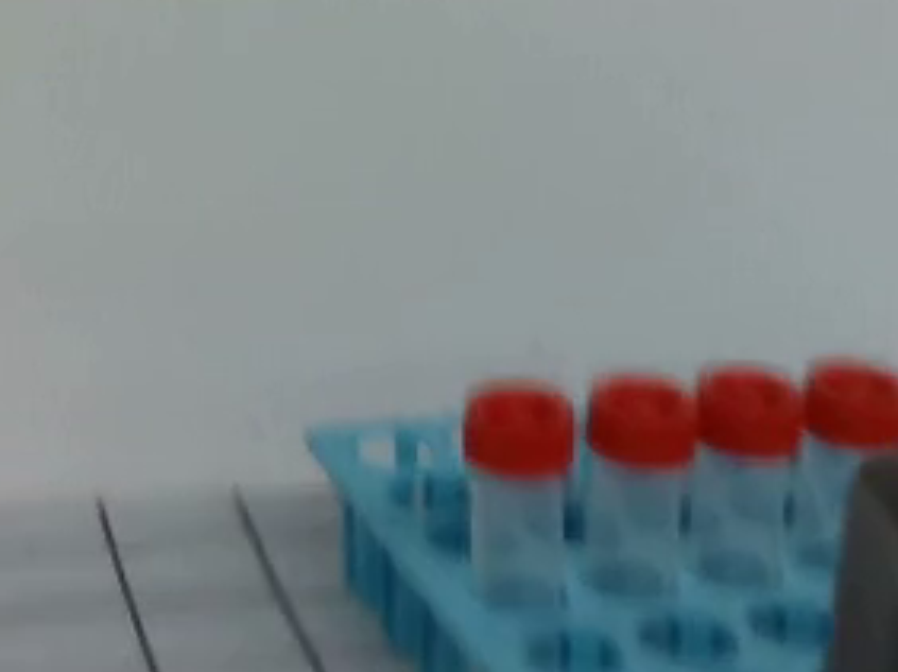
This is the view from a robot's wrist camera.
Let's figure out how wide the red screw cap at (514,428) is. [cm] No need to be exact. About 3 cm
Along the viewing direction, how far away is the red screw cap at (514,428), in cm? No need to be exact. About 50 cm
